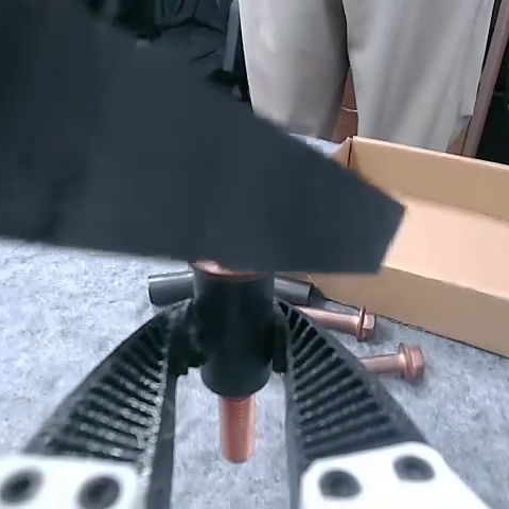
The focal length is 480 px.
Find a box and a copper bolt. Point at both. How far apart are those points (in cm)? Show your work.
Box: pixel (438, 262), depth ≈ 33.0 cm
Copper bolt: pixel (235, 410), depth ≈ 13.6 cm
Gap across the image ≈ 13.1 cm
Depth gap = 33.0 − 13.6 = 19.4 cm
Total distance = √(gap across the image² + depth gap²) = √(13.1² + 19.4²) = 23.4 cm
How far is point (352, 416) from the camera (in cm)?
9.1
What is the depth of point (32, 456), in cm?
7.8
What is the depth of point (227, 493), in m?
0.208
